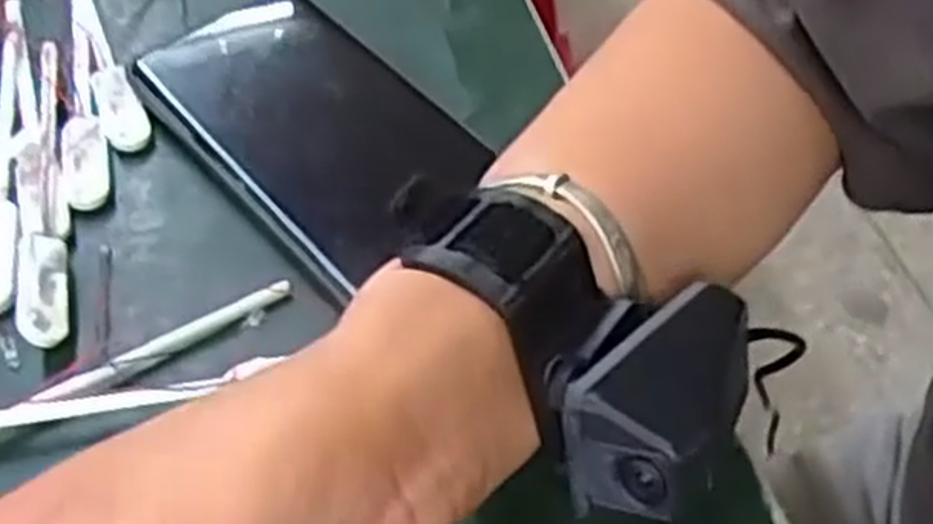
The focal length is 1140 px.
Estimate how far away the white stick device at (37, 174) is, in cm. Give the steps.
Opposite edges: (19, 2), (28, 343)
Actual size ~ 11.9 cm
Apparent size = sqrt((28 - 19)**2 + (343 - 2)**2) = 341 px
Distance = focal length * actual size / apparent size = 1140 * 11.9 / 341 = 39.8 cm
